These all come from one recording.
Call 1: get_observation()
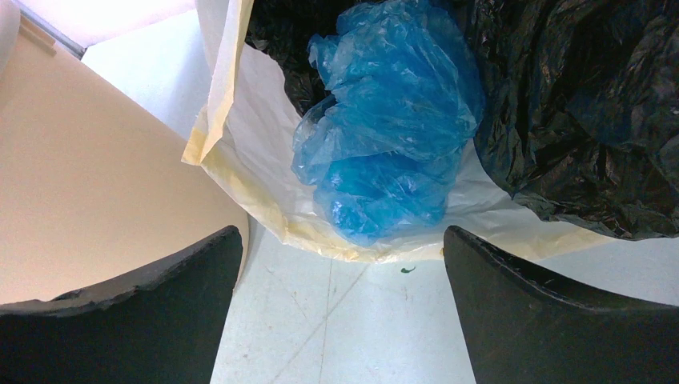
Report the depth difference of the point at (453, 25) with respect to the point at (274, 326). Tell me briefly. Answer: I'd say -14.4 centimetres.
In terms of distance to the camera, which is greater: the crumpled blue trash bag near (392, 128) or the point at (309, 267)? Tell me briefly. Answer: The point at (309, 267), by depth.
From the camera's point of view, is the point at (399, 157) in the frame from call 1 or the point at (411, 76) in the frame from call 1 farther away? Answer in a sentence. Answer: The point at (399, 157) in the frame from call 1 is the farther one.
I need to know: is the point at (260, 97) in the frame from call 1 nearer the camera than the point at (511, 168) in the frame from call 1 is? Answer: nope
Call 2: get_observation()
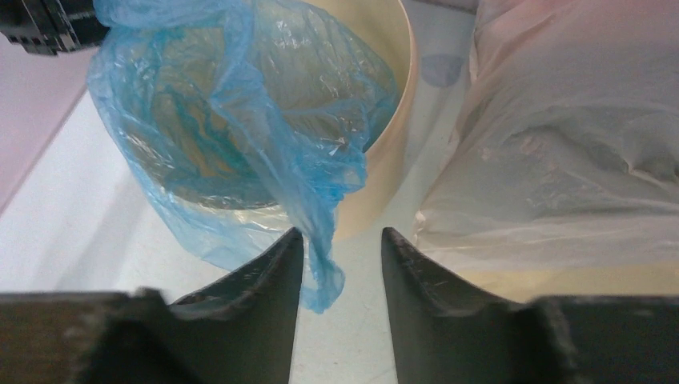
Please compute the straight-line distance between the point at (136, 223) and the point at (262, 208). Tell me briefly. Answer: Approximately 39.6 centimetres.
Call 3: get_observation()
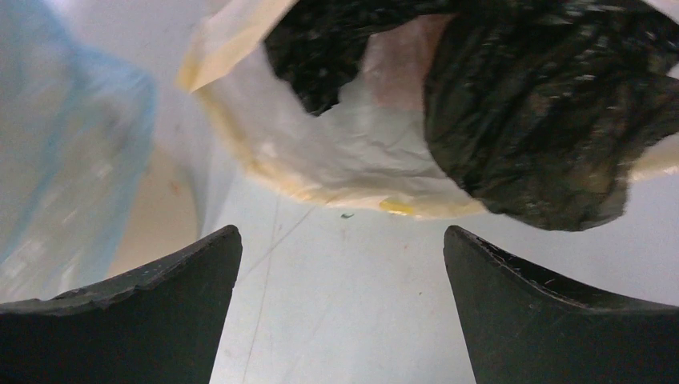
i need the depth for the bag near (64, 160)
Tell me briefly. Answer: 35.5 centimetres, roughly.
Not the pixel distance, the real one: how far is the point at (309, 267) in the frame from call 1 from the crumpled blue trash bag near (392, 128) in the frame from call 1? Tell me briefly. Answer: They're about 17.8 centimetres apart.
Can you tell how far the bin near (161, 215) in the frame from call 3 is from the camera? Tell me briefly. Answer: I'd estimate 33.5 centimetres.
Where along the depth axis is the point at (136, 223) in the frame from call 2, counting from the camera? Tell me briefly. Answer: About 51.9 centimetres from the camera.
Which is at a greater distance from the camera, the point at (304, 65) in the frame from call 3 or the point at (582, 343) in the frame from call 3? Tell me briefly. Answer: That's the point at (304, 65) in the frame from call 3.
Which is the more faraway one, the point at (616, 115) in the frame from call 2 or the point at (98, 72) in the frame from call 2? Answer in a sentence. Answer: The point at (98, 72) in the frame from call 2 is more distant.
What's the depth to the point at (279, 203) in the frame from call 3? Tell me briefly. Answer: Maybe 33.7 centimetres.
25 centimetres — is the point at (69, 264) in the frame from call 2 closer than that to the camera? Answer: nope
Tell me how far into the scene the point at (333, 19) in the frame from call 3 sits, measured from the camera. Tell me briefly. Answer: 28.6 centimetres from the camera.
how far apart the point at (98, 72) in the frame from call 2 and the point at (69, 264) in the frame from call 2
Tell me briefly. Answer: That's roughly 42.1 centimetres.
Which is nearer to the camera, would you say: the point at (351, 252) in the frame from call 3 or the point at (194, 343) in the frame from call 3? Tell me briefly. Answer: It's the point at (194, 343) in the frame from call 3.
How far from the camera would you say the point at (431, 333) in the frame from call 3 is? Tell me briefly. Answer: 29.8 centimetres, roughly.
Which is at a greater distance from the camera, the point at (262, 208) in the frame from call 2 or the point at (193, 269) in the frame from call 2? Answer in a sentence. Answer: The point at (193, 269) in the frame from call 2 is the more distant one.
